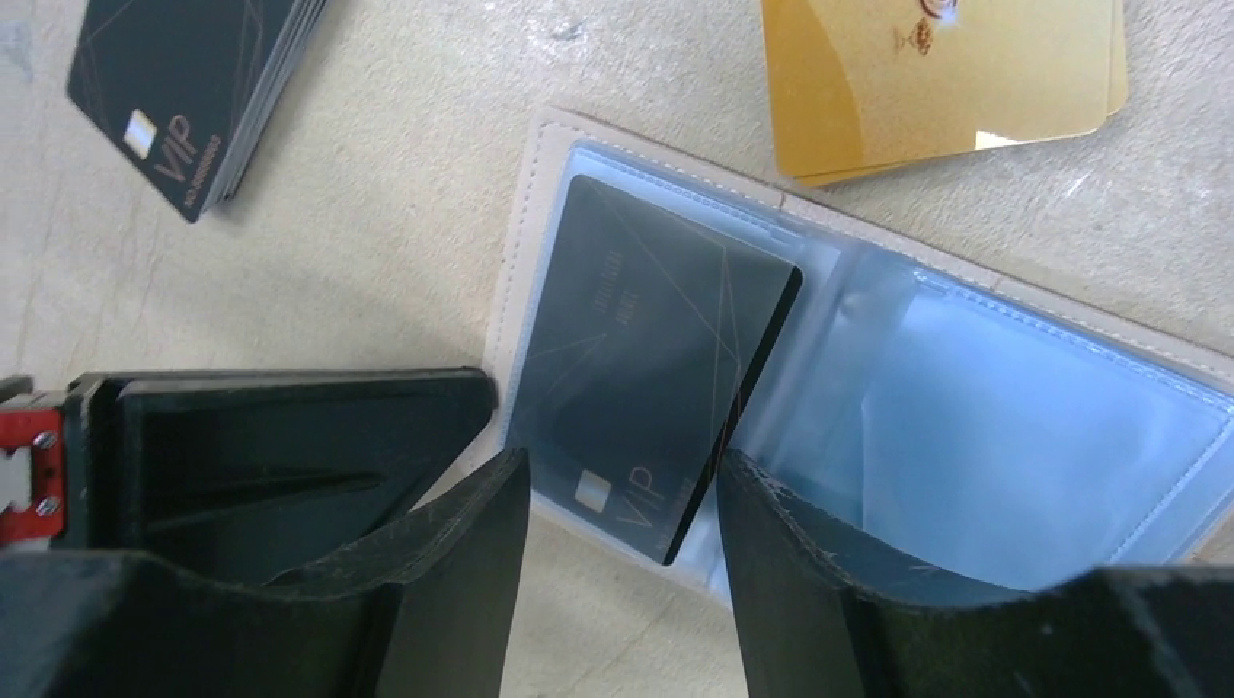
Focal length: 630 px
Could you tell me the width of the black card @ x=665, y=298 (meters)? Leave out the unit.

0.052

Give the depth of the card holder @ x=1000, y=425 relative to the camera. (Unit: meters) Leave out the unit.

0.130

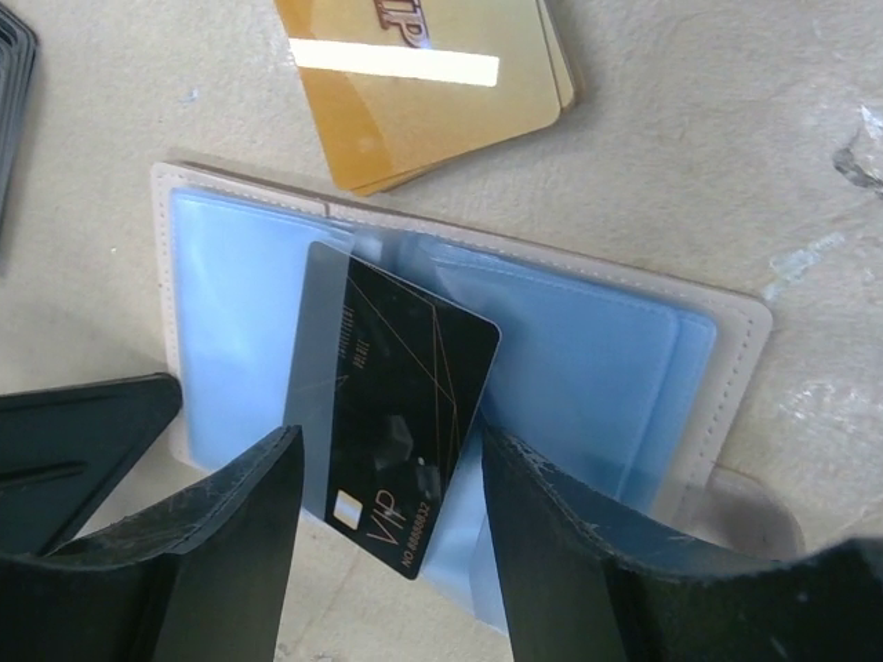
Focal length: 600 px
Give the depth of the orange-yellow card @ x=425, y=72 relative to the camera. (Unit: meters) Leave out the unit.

0.124

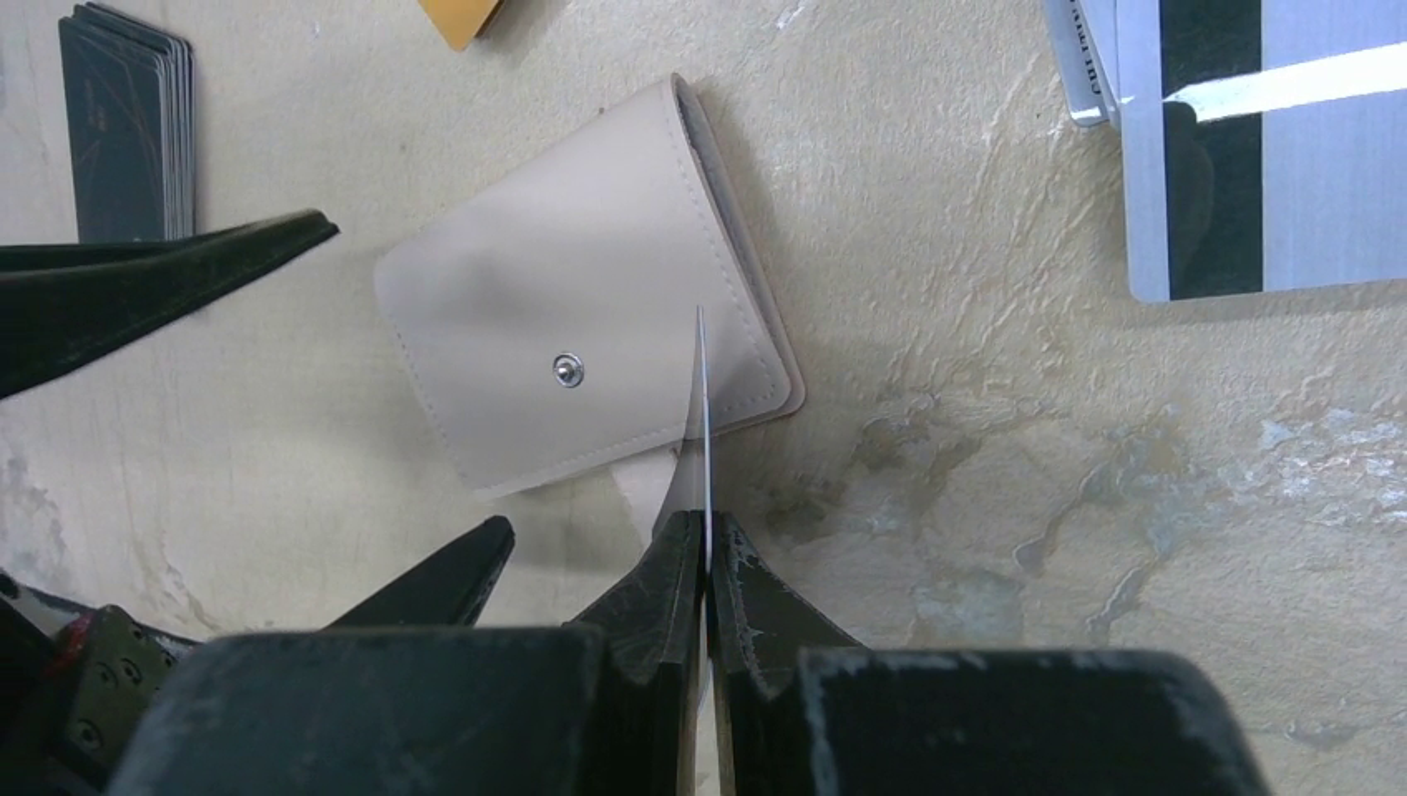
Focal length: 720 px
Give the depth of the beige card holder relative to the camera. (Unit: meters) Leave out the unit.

0.169

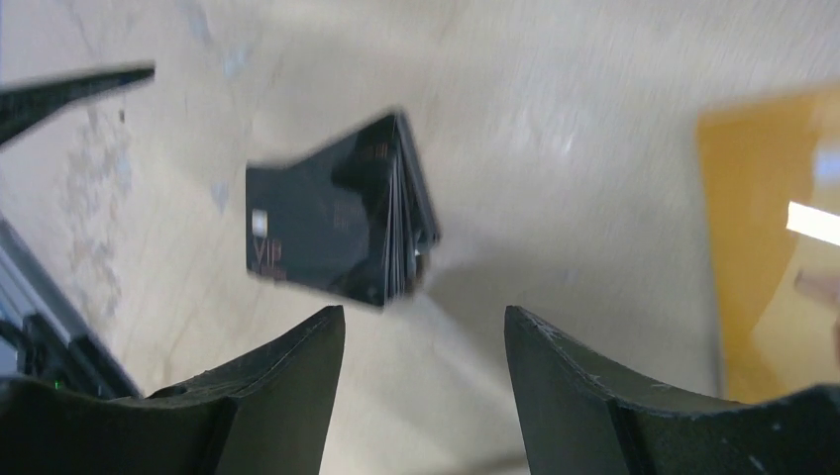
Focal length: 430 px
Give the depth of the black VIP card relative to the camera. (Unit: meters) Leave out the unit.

0.176

